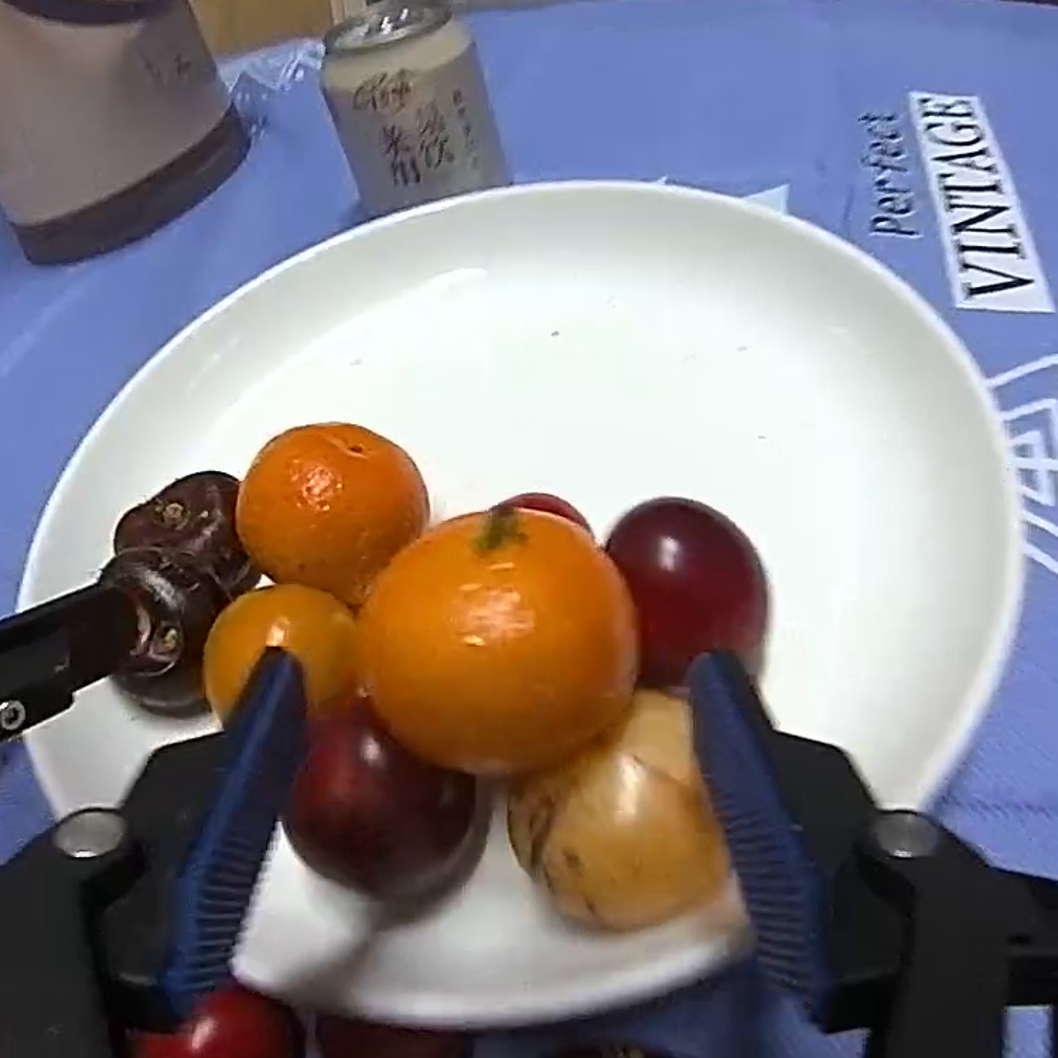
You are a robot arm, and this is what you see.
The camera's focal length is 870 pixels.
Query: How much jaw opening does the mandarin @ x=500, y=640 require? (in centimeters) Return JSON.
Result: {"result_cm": 4.5}
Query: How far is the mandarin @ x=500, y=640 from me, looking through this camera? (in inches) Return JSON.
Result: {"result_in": 5.0}
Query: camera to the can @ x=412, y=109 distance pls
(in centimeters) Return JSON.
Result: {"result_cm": 31.4}
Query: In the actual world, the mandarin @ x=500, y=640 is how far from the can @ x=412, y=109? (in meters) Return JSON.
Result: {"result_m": 0.247}
